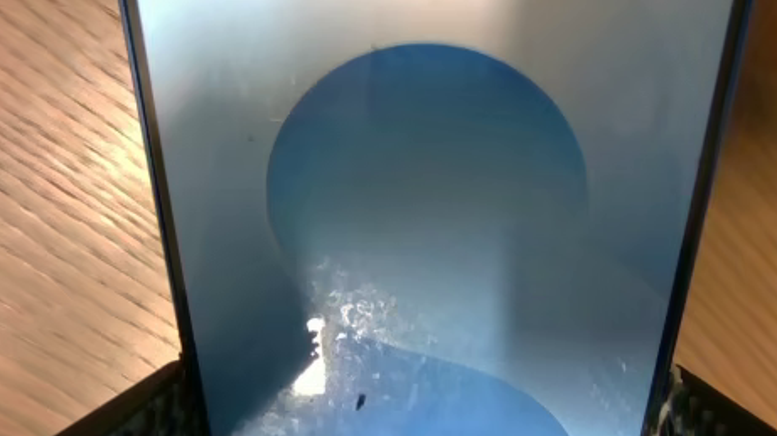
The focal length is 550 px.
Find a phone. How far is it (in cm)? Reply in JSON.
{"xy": [434, 68], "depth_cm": 7.0}
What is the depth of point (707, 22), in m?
0.068
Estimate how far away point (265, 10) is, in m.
0.068
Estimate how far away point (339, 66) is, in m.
0.070
